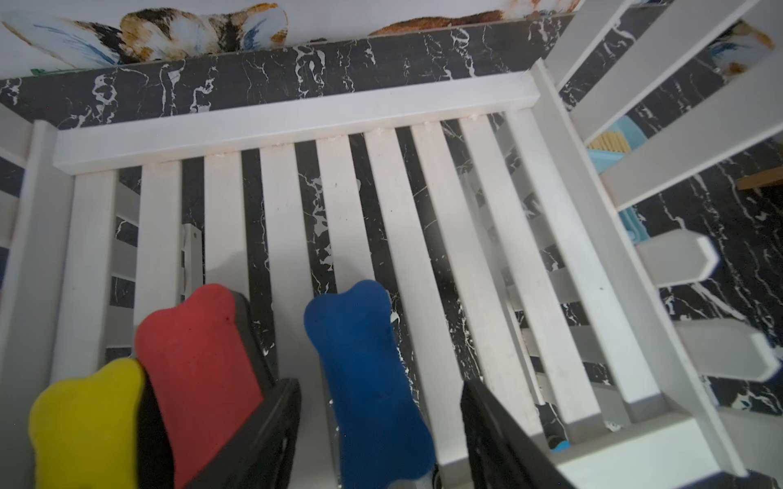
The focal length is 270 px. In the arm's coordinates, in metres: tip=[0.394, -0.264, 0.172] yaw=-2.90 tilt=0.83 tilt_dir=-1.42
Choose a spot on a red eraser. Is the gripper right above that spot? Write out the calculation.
Red eraser: pixel (199, 364)
Where the gripper would land: (380, 389)
Gap right in the picture ≈ -0.068 m
Gap up in the picture ≈ 0.009 m
Picture right, in the arm's axes = (cos(yaw), sin(yaw)) = (cos(-2.90), sin(-2.90)) = (-0.971, -0.239)
Picture up, in the arm's axes = (-sin(yaw), cos(yaw)) = (0.239, -0.971)
Move = gap right × picture right + gap up × picture up = -0.068 × (-0.971, -0.239) + 0.009 × (0.239, -0.971) = (0.068, 0.008) m
Goal = tip + move = (0.394, -0.264) + (0.068, 0.008) = (0.462, -0.256) m
Distance to move = √(0.068² + 0.008²) = 0.068 m
Lined up (within 0.02 m)? 0.068 ≥ 0.02, so no
